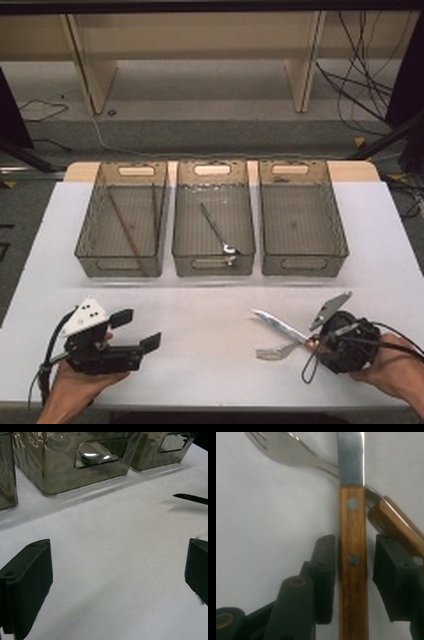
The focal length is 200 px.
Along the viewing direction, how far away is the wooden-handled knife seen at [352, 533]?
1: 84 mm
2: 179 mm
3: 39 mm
1
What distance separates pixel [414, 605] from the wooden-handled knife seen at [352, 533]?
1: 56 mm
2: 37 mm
2
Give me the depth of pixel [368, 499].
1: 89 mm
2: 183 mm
1
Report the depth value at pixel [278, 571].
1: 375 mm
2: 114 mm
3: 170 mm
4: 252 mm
2
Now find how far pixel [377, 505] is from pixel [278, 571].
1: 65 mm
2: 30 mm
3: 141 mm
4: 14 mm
1
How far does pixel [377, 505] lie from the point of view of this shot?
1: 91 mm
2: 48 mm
1
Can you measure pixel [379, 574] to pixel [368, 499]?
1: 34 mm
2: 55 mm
1
